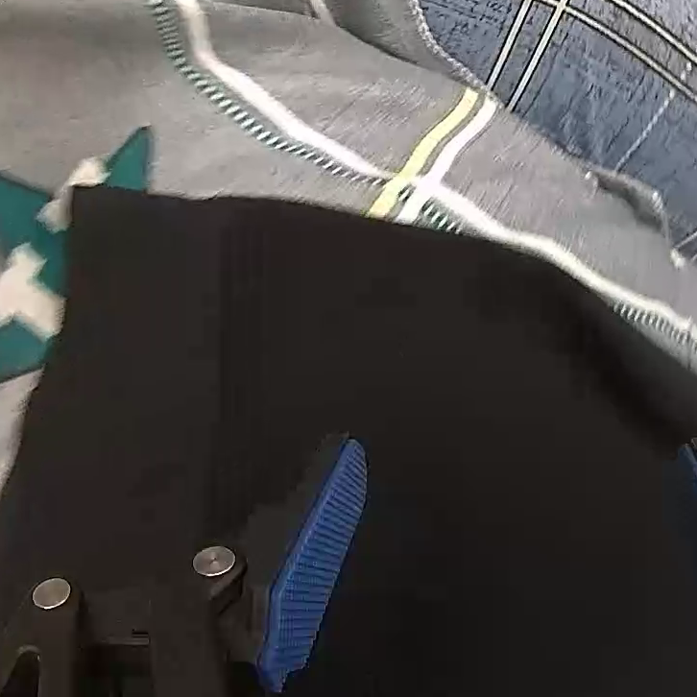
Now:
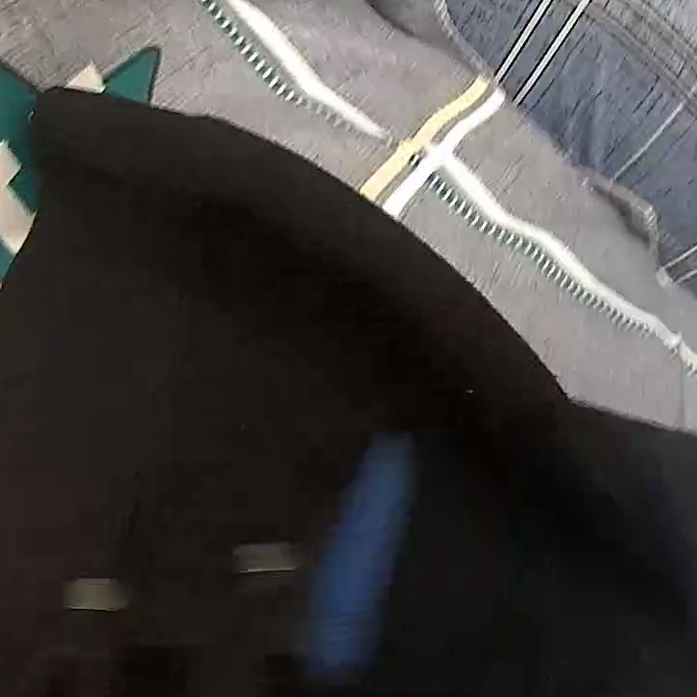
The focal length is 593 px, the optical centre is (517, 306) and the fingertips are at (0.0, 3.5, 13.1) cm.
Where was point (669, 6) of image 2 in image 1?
out of view
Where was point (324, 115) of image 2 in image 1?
[315, 159]
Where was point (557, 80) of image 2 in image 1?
[547, 80]
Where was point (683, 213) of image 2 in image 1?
[689, 194]
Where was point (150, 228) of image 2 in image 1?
[172, 288]
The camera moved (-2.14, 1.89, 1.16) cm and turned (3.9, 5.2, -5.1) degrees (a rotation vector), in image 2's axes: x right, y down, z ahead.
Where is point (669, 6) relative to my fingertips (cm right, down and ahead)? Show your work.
Same point in image 1: out of view, so can't triangulate
Estimated depth ≈ 24.2 cm
Right of the camera ≈ 7.0 cm
Down from the camera ≈ -13.9 cm
Offset = (right, down, depth) - fingertips = (7.0, -13.9, 24.2) - (0.0, 3.5, 13.1) = (7.0, -17.4, 11.1) cm
Is that point where the fingertips would close? no
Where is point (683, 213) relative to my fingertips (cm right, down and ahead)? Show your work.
Same point in image 1: (689, 194)
Lens distortion: small
With the camera's turn undone = (689, 194) rotated by (-3.9, -5.2, 5.1) degrees = (638, 250)
Disparity in x = 638 - 683 = -45 px
Pixels from centre = 638 - 517 = 121 px
Depth = (focal length · move right - pixels from centre · move ahead) / disparity = (593 · (-2.14) - 121 · 1.16) / (-45) = (-1269.02 - 140.36) / (-45) = -1409.38 / (-45) = 31.3 cm
Right of the camera ≈ 9.1 cm
Down from the camera ≈ -5.1 cm
Offset = (right, down, depth) - fingertips = (9.1, -5.1, 31.3) - (0.0, 3.5, 13.1) = (9.1, -8.6, 18.2) cm
Is that point where the fingertips would close? no
